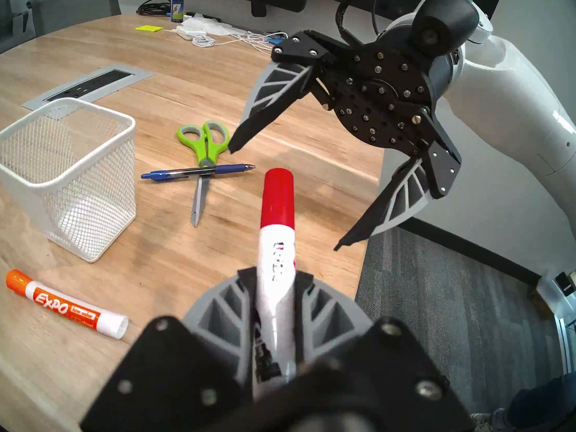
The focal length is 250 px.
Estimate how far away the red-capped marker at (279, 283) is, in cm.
10.4
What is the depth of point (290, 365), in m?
0.088
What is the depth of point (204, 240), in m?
0.259
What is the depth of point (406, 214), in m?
0.139
